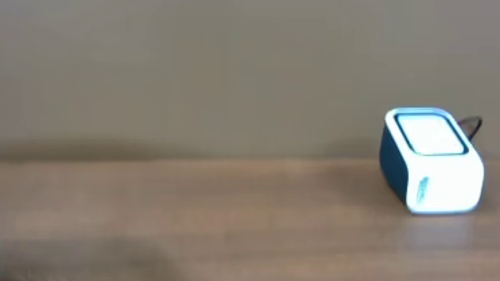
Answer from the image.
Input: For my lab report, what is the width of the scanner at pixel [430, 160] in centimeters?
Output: around 11.7 centimeters
